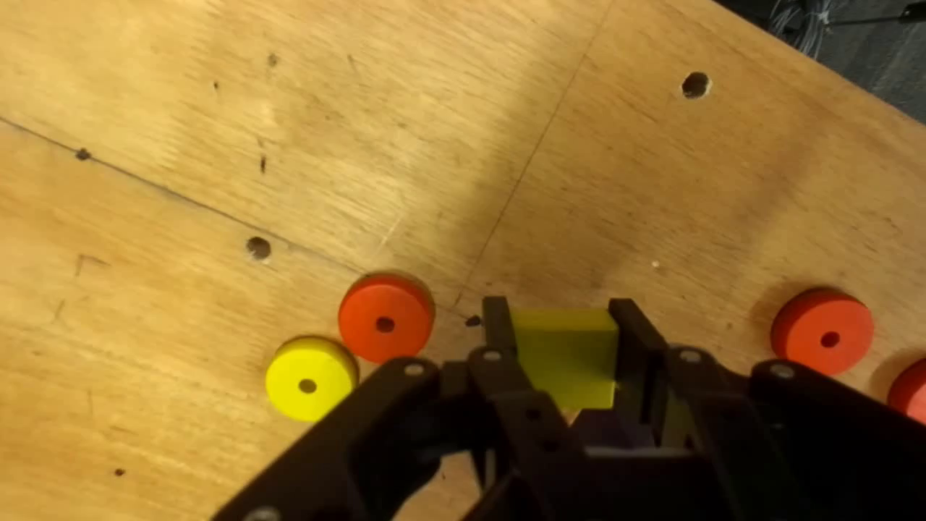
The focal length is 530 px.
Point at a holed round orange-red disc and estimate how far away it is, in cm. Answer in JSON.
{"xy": [370, 318], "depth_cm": 19.9}
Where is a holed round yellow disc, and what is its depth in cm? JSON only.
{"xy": [312, 366], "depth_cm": 20.7}
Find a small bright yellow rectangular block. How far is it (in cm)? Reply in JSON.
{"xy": [566, 354], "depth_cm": 15.3}
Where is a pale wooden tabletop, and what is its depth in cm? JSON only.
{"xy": [180, 87], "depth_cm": 17.8}
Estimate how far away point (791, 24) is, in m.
0.672
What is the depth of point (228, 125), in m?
0.182
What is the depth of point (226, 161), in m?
0.187
